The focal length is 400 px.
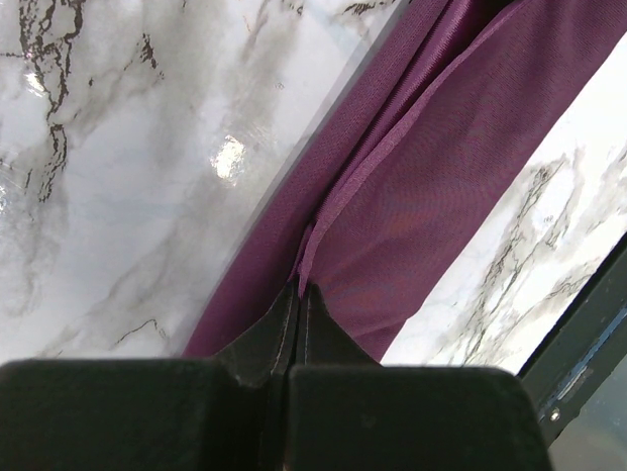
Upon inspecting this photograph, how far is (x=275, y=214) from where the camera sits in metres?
0.14

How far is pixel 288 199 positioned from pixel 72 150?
0.209 feet

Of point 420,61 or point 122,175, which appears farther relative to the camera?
point 420,61

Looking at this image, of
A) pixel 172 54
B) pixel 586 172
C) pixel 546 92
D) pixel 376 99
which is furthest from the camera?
pixel 586 172

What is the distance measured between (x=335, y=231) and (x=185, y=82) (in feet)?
0.23

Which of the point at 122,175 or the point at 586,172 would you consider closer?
the point at 122,175

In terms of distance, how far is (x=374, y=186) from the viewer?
14.5 centimetres

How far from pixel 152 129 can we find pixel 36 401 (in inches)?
3.66

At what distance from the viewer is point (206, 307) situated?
0.14 metres

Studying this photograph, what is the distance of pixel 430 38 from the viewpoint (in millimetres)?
132

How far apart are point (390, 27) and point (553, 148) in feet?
0.37

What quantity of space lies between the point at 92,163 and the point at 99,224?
1.8 cm

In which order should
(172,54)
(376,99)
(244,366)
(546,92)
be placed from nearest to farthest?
(244,366), (172,54), (376,99), (546,92)

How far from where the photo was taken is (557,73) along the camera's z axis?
15.3 cm

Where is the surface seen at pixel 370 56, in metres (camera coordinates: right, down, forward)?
(0.019, -0.059, 0.130)

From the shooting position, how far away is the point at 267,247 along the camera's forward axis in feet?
0.46

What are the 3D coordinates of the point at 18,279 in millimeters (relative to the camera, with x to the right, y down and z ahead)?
(-83, 12, 112)

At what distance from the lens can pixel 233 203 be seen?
0.427 ft

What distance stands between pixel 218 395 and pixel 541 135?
0.569 ft

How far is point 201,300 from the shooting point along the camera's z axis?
14.0cm

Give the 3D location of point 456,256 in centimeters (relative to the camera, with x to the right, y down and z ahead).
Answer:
(6.5, 0.9, 17.9)

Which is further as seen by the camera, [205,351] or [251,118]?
[205,351]

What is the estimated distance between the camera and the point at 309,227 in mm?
142
